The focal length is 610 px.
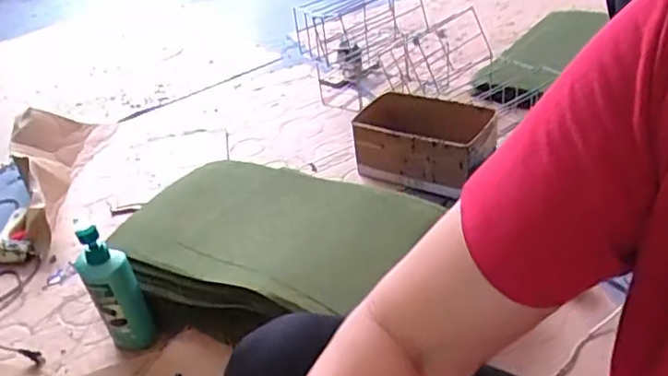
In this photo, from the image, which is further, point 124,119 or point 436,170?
point 124,119

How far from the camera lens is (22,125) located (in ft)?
4.78

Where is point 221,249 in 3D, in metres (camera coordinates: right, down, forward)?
(-0.192, 0.105, 1.040)

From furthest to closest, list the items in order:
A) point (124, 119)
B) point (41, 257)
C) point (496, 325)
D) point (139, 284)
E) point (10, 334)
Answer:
point (124, 119)
point (41, 257)
point (10, 334)
point (139, 284)
point (496, 325)

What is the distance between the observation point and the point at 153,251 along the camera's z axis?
41.09 inches

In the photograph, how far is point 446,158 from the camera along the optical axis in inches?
49.95

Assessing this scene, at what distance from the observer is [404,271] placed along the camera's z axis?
37.1 centimetres

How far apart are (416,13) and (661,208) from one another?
59.21 inches

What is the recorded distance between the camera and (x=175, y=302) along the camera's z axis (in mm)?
1029

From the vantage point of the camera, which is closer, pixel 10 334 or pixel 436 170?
pixel 10 334

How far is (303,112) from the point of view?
1.71 metres

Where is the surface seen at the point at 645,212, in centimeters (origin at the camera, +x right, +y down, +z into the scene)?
(13.2, 1.0, 25.8)

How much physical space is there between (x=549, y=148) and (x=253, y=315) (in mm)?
744

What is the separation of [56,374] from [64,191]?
521 millimetres

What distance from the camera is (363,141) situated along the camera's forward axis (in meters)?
1.32

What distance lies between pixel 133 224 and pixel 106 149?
1.921ft

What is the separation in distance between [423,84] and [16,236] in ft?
3.66

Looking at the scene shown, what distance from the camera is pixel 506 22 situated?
6.755 ft

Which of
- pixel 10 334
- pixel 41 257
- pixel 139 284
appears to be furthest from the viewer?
pixel 41 257

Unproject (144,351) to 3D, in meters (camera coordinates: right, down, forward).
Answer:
(-0.326, 0.281, 1.042)

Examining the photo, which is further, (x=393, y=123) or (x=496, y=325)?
(x=393, y=123)

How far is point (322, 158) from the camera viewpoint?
1.50 m

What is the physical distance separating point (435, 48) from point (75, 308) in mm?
1157
